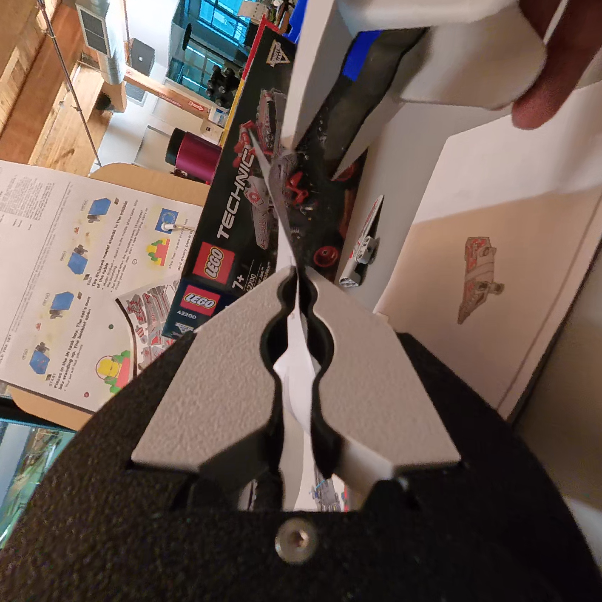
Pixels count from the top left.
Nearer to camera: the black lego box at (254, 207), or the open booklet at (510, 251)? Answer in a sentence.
Between the black lego box at (254, 207) and the open booklet at (510, 251), the one closer to the camera is the open booklet.
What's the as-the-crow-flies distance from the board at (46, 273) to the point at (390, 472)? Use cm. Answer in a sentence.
A string stretched from the board at (46, 273) to the point at (390, 472) would measure 52cm.
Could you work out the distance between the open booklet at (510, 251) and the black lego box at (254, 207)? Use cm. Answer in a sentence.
The straight-line distance between the open booklet at (510, 251) and the black lego box at (254, 207) is 22cm.
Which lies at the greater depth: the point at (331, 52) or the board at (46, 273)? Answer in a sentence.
In this photo, of the point at (331, 52) and the board at (46, 273), the more distant one is the board at (46, 273).
